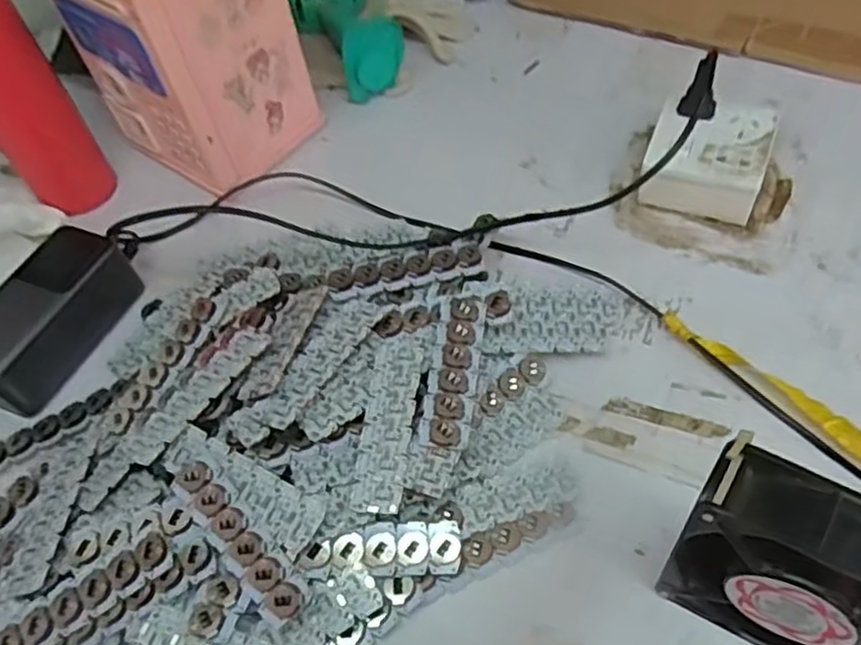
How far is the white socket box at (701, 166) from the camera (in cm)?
55.7
